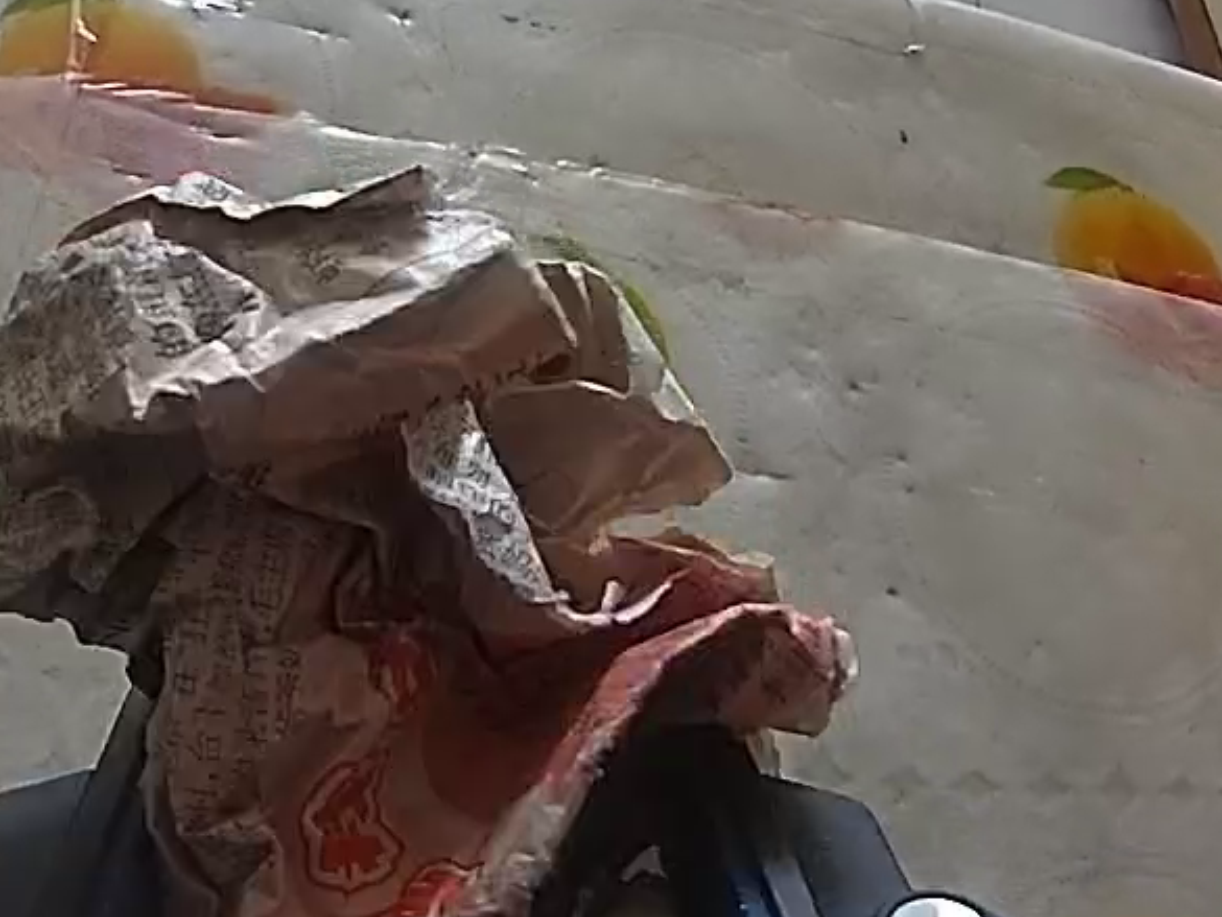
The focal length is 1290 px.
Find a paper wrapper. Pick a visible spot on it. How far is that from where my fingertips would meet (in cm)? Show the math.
Where the fingertips would meet: pixel (425, 705), depth: about 13.1 cm
Paper wrapper: pixel (326, 448), depth: about 10.0 cm
Forward = object depth - fingertip depth = 10.0 - 13.1 = -3.1 cm
Right of the fingertips: about -0.8 cm
Down from the fingertips: about -2.9 cm
Total distance = sqrt(forward^2 + right^2 + down^2) = sqrt((-3.1)^2 + (-0.8)^2 + (-2.9)^2) = 4.3 cm
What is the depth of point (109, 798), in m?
0.095
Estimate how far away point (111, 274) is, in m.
0.103
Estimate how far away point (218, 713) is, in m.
0.097
